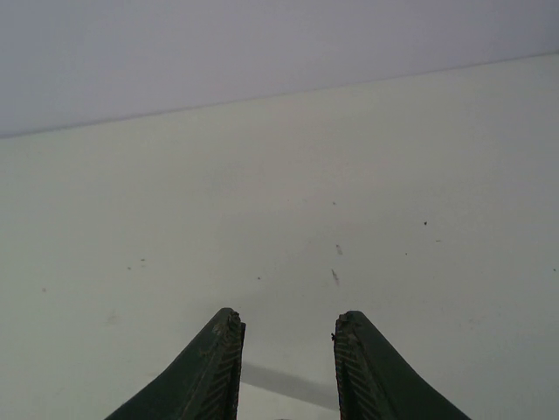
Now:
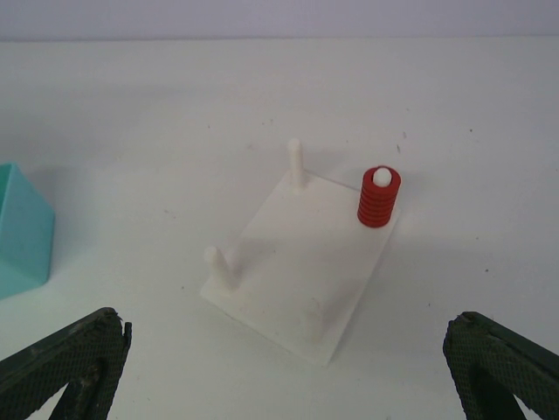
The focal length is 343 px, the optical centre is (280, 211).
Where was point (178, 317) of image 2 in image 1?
out of view
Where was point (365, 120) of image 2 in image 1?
[282, 232]
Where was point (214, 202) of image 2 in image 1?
out of view
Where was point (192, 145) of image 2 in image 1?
[15, 330]
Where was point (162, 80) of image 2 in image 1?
out of view
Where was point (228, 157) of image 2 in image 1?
[76, 346]
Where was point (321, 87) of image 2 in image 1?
[212, 185]
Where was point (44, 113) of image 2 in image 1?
out of view
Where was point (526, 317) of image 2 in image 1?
out of view
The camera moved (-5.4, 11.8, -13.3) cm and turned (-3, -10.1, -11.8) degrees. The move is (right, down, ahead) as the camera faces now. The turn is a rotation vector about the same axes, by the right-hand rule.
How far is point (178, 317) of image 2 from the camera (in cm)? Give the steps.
In image 1: out of view, so can't triangulate
Estimated depth ≈ 29.4 cm
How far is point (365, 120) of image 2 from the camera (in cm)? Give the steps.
In image 1: (282, 232)
Lens distortion: small
Corrected for the turn = (282, 232) rotated by (3, 10.1, 11.8) degrees = (340, 221)
Shift in y = 221 - 120 = 101 px
Pixels from centre = 221 - 211 = 10 px
Depth = (focal length · move down - pixels from centre · move ahead) / shift = (343 · 11.8 - 10 · (-13.3)) / 101 = (4047.4 - (-133)) / 101 = 4180.4 / 101 = 41.4 cm
